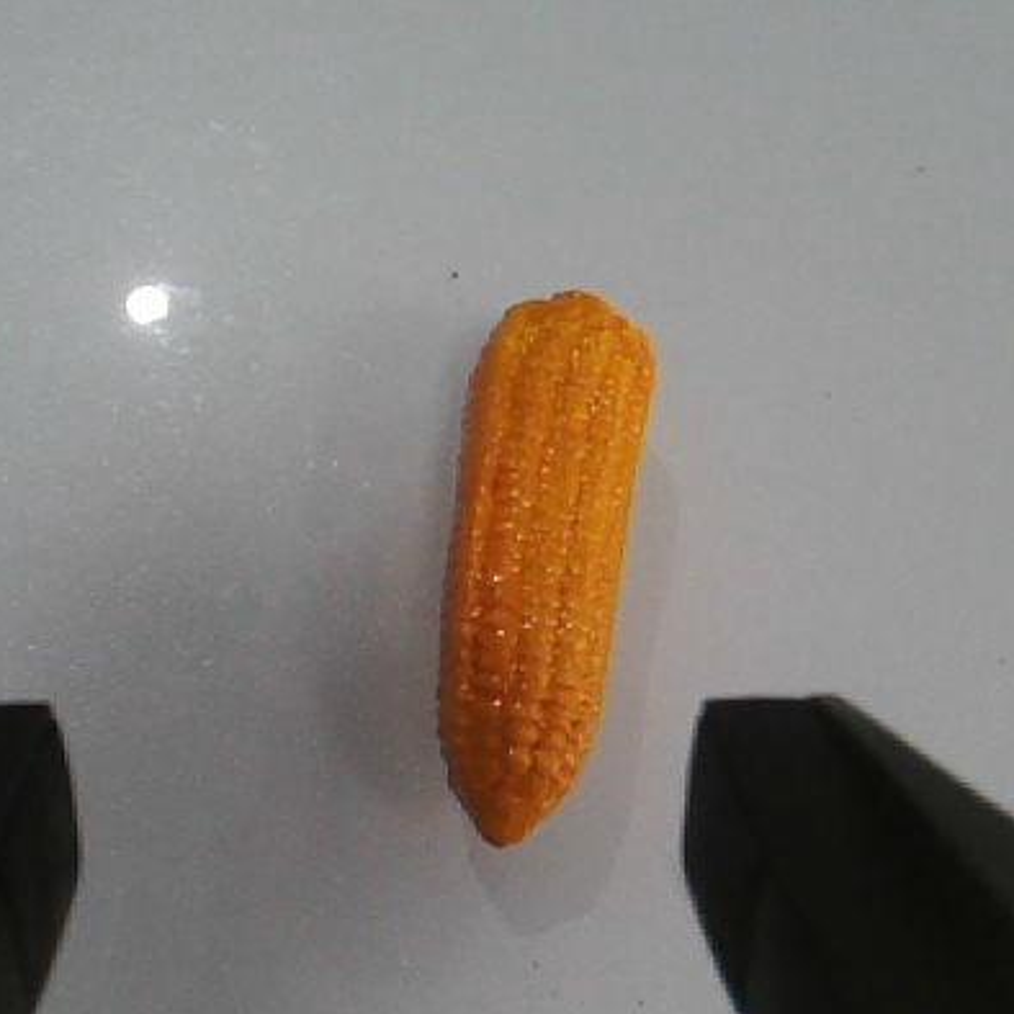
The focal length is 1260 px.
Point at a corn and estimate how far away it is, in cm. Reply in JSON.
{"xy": [541, 557], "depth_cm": 29.3}
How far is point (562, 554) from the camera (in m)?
0.294
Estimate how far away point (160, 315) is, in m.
0.368
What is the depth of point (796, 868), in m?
0.091
